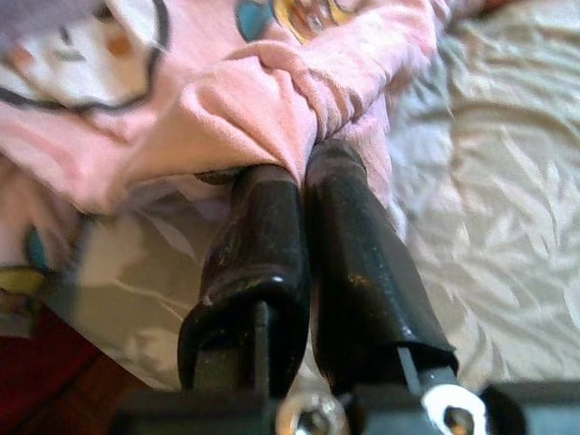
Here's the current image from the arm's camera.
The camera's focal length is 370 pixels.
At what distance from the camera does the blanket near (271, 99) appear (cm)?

The blanket near (271, 99) is at a depth of 8 centimetres.

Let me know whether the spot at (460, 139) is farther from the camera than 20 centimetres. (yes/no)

yes

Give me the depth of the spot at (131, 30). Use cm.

The spot at (131, 30) lies at roughly 28 centimetres from the camera.

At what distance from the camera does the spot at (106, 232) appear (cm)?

The range from the camera to the spot at (106, 232) is 28 centimetres.

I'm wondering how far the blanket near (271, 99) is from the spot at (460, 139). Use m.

Taking depth into account, the spot at (460, 139) and the blanket near (271, 99) are 0.28 metres apart.

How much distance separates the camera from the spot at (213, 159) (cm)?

The distance between the lens and the spot at (213, 159) is 8 centimetres.

